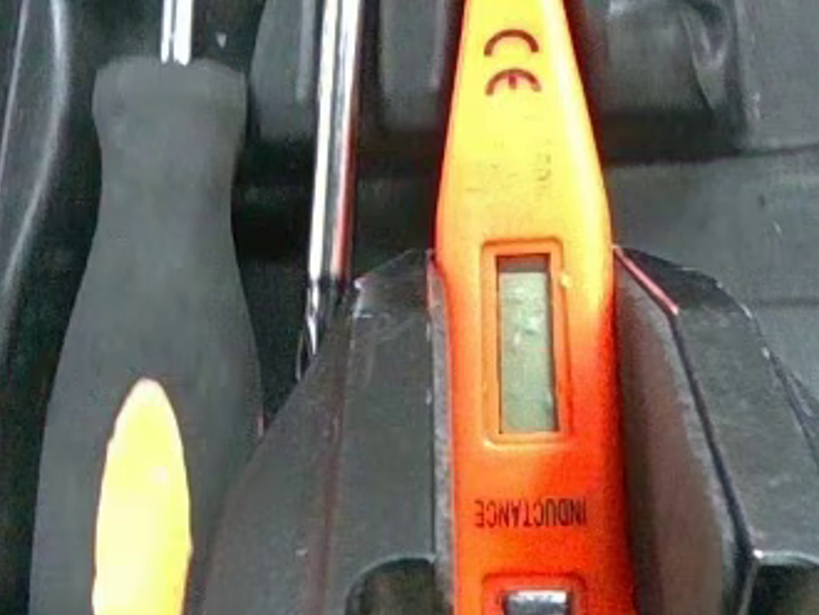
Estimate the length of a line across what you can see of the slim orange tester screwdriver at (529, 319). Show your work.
True size ≈ 1.4 cm
Edge pixels: (447, 322), (610, 317)
Apparent size = √((610 - 447)² + (322 - 317)²) = 163 px
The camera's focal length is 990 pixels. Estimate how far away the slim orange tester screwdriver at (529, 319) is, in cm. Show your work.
Distance = focal length × true size / apparent size = 990 × 1.4 / 163 = 8.5 cm
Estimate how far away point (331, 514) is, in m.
0.06
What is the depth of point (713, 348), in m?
0.07
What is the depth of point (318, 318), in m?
0.10
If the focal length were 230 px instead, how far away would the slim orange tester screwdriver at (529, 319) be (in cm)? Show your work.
Distance = focal length × true size / apparent size = 230 × 1.4 / 163 = 2.0 cm
